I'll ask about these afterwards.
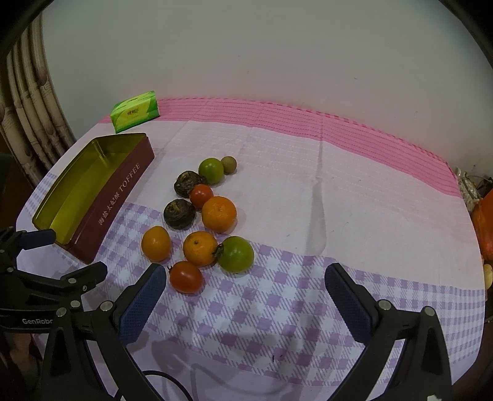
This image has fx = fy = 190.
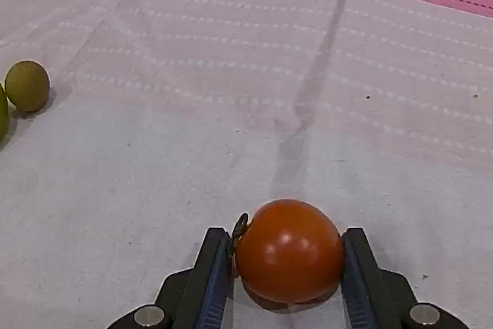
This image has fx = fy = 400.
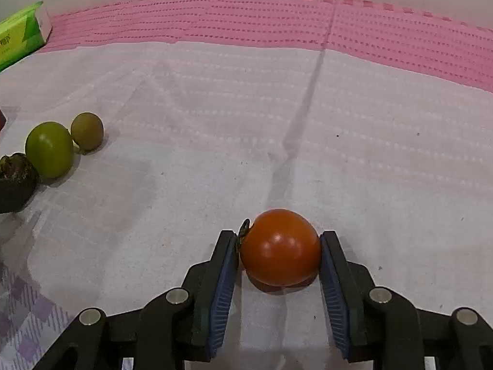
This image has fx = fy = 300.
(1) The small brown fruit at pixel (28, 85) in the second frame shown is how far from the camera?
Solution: 6.2 in
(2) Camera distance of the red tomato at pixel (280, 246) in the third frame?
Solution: 4.1 in
